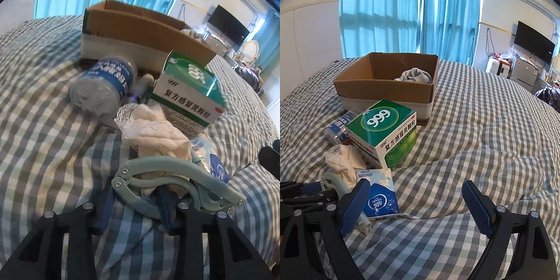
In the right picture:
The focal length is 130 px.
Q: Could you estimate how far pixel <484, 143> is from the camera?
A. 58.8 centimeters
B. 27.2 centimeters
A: B
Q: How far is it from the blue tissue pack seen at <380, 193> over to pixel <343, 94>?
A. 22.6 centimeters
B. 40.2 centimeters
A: A
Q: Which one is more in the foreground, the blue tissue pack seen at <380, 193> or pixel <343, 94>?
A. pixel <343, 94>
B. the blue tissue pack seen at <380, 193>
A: B
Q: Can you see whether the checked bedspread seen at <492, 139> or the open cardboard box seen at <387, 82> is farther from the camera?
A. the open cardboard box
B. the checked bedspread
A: B
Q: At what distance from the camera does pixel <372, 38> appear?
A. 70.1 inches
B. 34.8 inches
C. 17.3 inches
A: B
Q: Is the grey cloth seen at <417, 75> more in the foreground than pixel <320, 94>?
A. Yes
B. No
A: A
